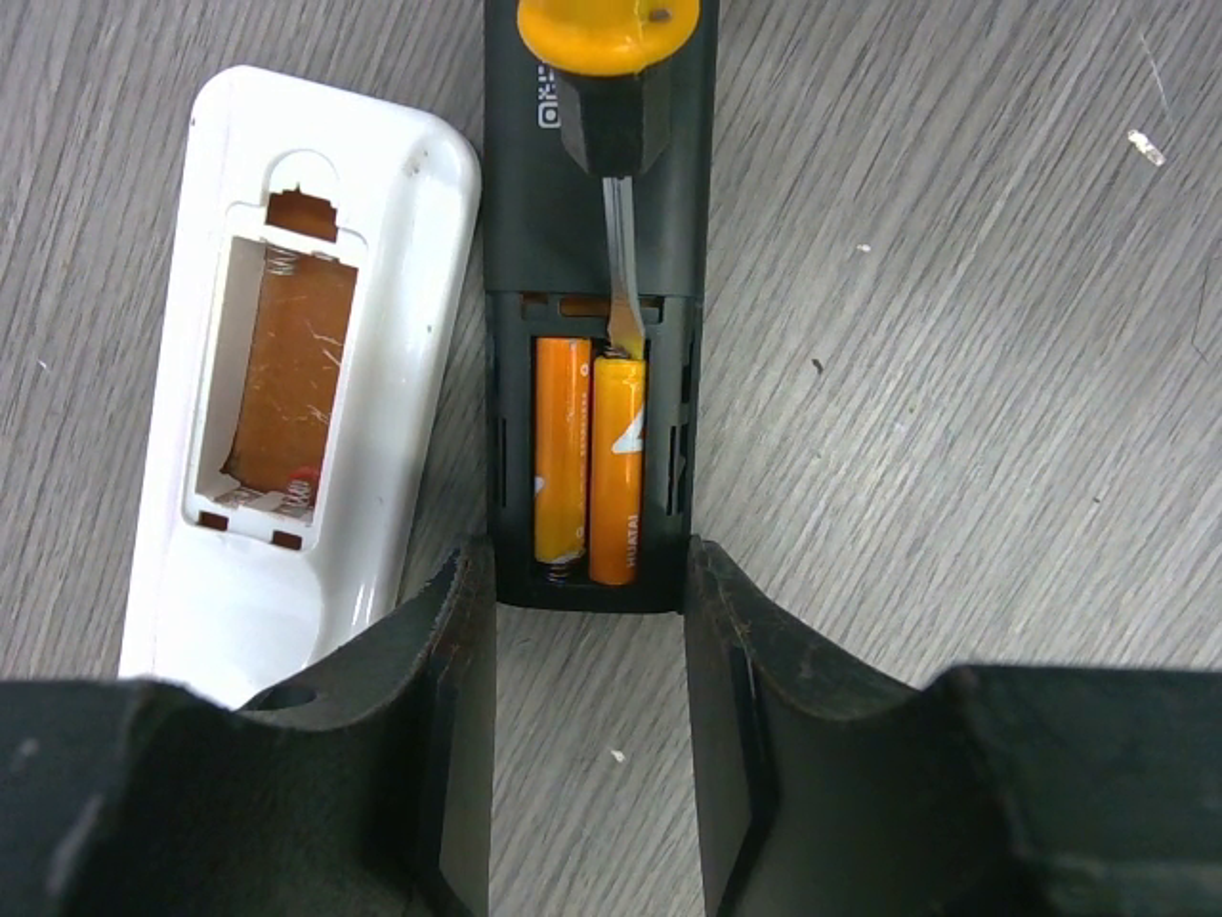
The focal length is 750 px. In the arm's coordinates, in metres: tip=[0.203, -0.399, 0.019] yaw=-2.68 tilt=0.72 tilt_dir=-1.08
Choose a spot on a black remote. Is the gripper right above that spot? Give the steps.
Black remote: pixel (594, 213)
Where the gripper would land: (595, 554)
Error right in the picture: about 0.001 m
Error up in the picture: about 0.063 m
Picture right, in the arm's axes = (cos(yaw), sin(yaw)) = (cos(-2.68), sin(-2.68)) = (-0.895, -0.445)
Picture up, in the arm's axes = (-sin(yaw), cos(yaw)) = (0.445, -0.895)
Move = error right * picture right + error up * picture up = 0.001 * (-0.895, -0.445) + 0.063 * (0.445, -0.895) = (0.027, -0.057) m
New position = tip + move = (0.203, -0.399) + (0.027, -0.057) = (0.230, -0.456) m
Distance to move = sqrt(0.027^2 + (-0.057)^2) = 0.063 m
Lined up (within 0.02 m)? 0.063 >= 0.02, so no
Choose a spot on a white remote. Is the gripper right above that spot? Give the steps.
White remote: pixel (289, 383)
Where the gripper would land: (595, 554)
Error right in the picture: about -0.056 m
Error up in the picture: about 0.034 m
Picture right, in the arm's axes = (cos(yaw), sin(yaw)) = (cos(-2.68), sin(-2.68)) = (-0.895, -0.445)
Picture up, in the arm's axes = (-sin(yaw), cos(yaw)) = (0.445, -0.895)
Move = error right * picture right + error up * picture up = -0.056 * (-0.895, -0.445) + 0.034 * (0.445, -0.895) = (0.065, -0.006) m
New position = tip + move = (0.203, -0.399) + (0.065, -0.006) = (0.268, -0.405) m
Distance to move = sqrt(0.065^2 + (-0.006)^2) = 0.065 m
Lined up (within 0.02 m)? 0.065 >= 0.02, so no
